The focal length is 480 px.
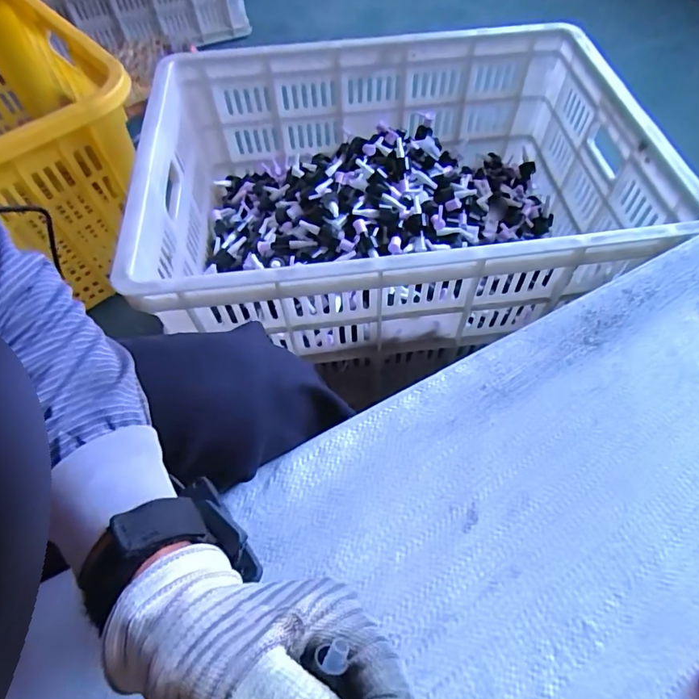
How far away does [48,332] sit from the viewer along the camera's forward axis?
0.288 metres

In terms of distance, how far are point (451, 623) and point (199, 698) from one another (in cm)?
20.4

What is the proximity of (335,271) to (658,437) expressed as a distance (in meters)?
0.326

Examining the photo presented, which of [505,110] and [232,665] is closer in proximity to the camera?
[232,665]

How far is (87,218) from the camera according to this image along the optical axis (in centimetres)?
81.6

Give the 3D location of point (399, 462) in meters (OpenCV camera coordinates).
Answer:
(0.039, 0.086, 0.378)

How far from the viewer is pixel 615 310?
1.427 ft

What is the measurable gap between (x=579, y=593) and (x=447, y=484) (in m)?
0.108

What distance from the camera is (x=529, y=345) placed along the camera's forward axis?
16.71 inches

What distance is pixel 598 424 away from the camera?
0.383 metres

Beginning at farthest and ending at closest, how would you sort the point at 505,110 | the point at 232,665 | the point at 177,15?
the point at 177,15 > the point at 505,110 > the point at 232,665

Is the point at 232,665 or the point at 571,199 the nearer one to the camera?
the point at 232,665

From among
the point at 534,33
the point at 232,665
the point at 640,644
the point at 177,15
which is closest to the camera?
the point at 232,665

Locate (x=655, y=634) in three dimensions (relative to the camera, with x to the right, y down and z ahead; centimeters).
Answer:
(19.6, 18.1, 31.6)

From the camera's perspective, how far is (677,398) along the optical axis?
38.9cm

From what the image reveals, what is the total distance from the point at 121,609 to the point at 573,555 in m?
0.283

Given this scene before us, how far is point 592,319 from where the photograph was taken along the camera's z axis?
43.3cm

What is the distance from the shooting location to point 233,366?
0.339 metres

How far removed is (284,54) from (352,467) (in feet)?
2.168

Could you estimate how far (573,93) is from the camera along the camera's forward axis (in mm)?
753

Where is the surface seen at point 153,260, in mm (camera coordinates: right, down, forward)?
(-238, -111, 580)

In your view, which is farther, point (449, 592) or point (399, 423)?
point (399, 423)

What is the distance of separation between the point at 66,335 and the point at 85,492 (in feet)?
0.333
